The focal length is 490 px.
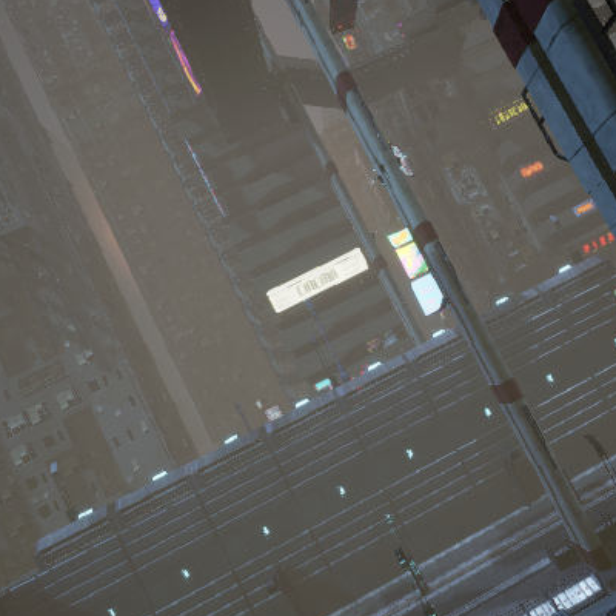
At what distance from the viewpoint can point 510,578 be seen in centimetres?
2513

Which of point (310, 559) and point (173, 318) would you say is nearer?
point (310, 559)

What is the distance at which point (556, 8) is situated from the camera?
30.9ft

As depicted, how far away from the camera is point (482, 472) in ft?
112

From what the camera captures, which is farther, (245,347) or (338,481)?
(245,347)

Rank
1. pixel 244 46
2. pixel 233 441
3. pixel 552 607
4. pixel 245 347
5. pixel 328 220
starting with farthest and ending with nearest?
pixel 245 347 → pixel 328 220 → pixel 244 46 → pixel 233 441 → pixel 552 607

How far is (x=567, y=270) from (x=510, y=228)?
13.9 m

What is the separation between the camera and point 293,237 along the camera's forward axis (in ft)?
167

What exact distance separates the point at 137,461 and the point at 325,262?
88.8ft

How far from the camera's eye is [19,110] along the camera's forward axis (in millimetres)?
65394

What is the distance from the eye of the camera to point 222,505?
3547 cm

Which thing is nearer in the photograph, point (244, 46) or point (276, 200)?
point (244, 46)

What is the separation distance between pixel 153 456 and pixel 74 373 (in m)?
11.5

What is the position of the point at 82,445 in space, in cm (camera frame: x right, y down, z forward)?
(-2243, 1425, 5307)

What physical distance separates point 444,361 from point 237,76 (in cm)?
2939

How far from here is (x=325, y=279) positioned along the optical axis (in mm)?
49206

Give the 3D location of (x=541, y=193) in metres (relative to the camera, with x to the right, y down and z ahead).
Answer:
(23.51, -11.43, 47.35)

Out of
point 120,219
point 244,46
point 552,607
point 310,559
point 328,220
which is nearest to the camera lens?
point 552,607

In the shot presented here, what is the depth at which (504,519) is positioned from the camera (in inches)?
1303

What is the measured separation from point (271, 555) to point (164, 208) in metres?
60.9

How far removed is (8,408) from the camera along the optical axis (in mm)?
52827

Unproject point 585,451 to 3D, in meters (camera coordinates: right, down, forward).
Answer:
(20.98, 10.87, 33.90)

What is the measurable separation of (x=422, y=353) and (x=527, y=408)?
585 inches
